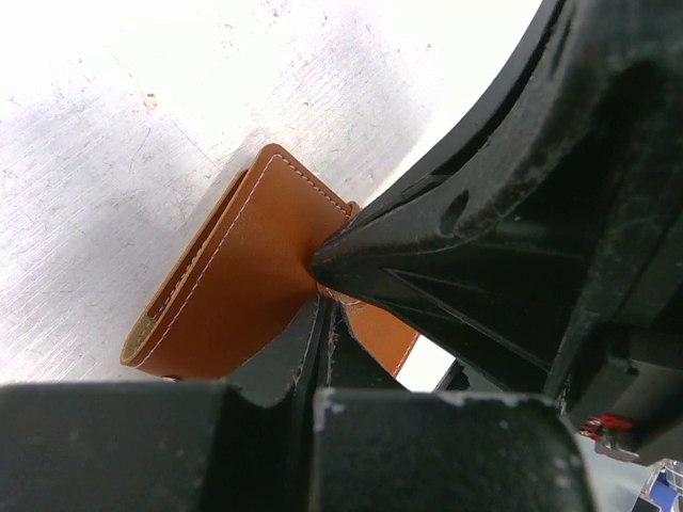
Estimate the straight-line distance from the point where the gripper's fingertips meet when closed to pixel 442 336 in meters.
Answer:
0.04

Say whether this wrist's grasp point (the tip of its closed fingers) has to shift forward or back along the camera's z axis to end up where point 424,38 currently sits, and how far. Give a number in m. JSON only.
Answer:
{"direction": "forward", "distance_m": 0.022}

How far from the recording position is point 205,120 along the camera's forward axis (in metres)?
0.13

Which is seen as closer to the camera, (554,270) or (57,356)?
(554,270)

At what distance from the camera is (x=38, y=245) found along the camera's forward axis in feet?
0.36

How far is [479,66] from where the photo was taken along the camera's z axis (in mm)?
196

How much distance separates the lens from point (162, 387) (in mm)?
34

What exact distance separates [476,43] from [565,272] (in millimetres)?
155

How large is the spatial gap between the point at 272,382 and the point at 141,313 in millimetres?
72

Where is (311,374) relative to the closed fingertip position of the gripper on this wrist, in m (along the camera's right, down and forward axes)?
(-0.001, 0.005, -0.067)

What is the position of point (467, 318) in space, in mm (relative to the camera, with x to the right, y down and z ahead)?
(32, 14, 103)

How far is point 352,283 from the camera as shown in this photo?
125mm

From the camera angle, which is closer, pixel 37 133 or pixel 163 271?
pixel 37 133

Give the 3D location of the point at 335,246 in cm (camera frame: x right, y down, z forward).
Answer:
(-0.1, -0.4, 12.8)

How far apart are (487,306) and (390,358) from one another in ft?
0.28

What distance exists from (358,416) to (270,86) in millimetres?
129

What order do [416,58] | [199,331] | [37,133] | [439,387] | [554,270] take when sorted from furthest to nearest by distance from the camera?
1. [439,387]
2. [416,58]
3. [199,331]
4. [37,133]
5. [554,270]

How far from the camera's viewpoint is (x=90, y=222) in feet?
0.38

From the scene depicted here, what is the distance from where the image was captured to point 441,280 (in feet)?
0.34

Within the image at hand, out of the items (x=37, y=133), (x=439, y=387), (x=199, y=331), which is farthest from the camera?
(x=439, y=387)

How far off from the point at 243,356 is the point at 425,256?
0.07m

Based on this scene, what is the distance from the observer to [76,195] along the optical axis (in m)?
0.11

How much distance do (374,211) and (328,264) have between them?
22mm

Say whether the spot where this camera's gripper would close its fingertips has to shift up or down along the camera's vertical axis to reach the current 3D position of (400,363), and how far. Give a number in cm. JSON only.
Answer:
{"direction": "down", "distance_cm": 2.8}

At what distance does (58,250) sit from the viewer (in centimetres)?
11.2

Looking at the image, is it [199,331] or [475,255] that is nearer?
[475,255]

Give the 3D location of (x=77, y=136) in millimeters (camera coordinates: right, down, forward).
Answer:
(-69, -33, 109)
